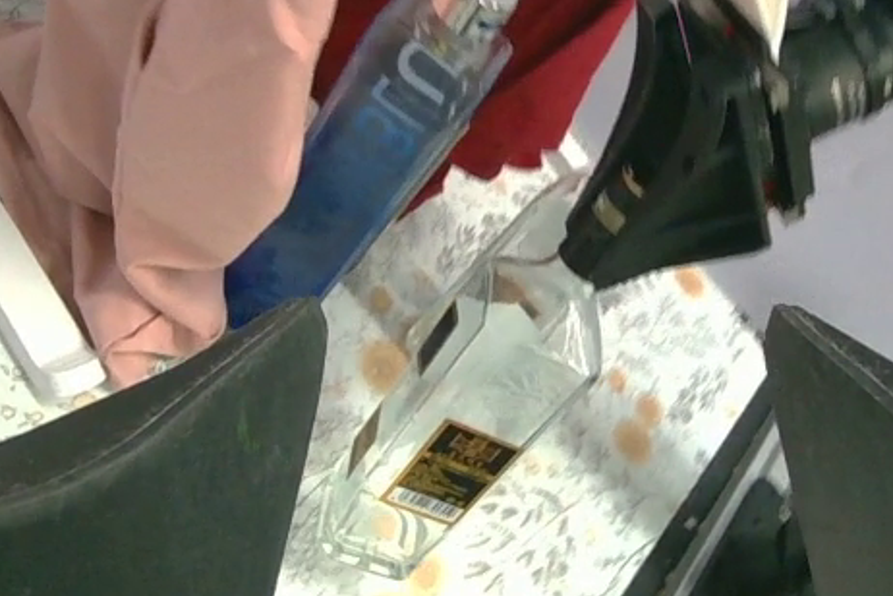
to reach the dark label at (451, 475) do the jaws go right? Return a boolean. False
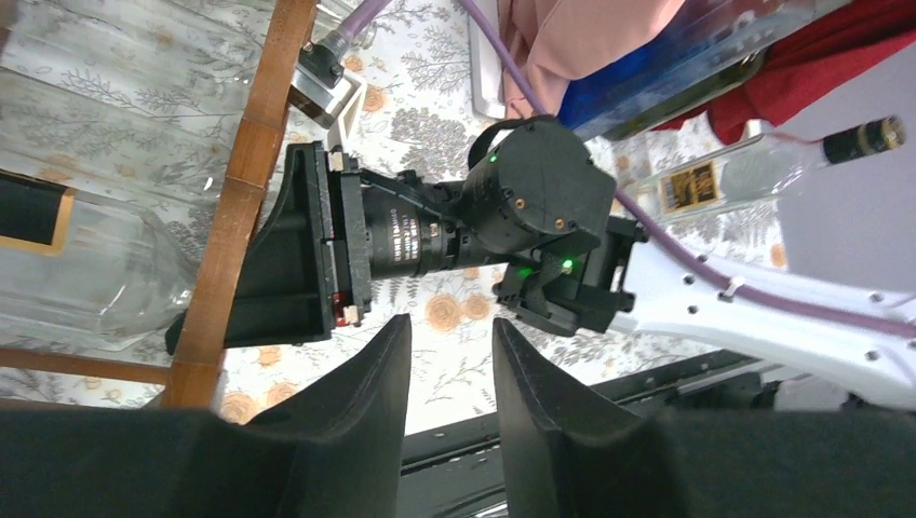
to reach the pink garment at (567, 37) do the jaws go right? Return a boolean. True
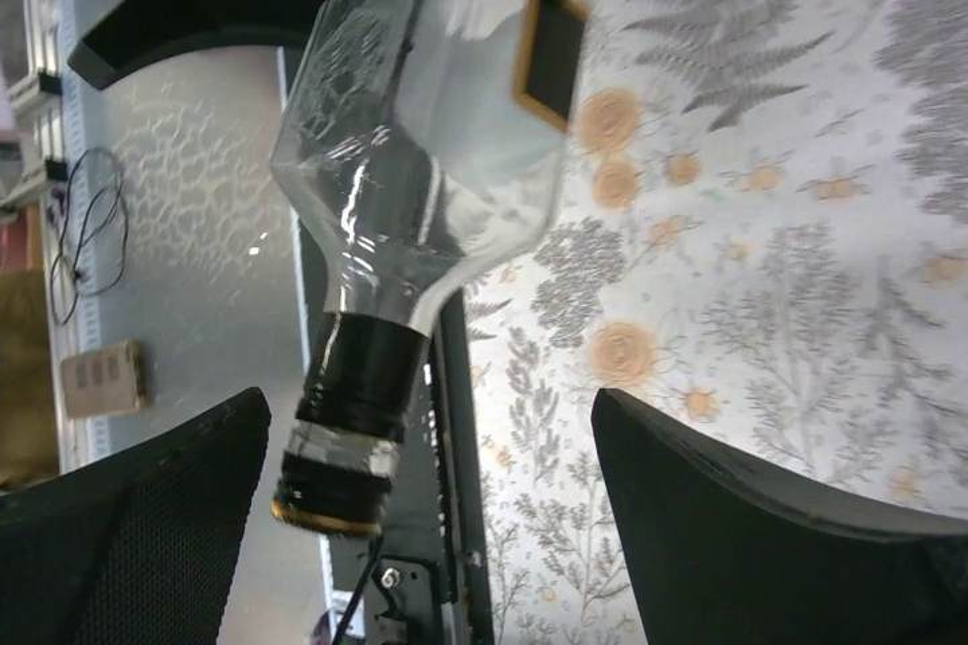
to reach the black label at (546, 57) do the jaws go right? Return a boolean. True
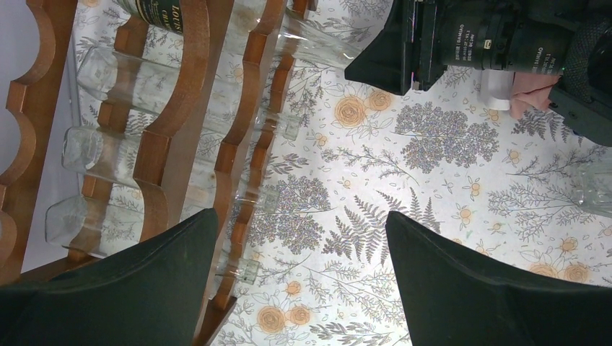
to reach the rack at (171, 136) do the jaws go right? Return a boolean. False
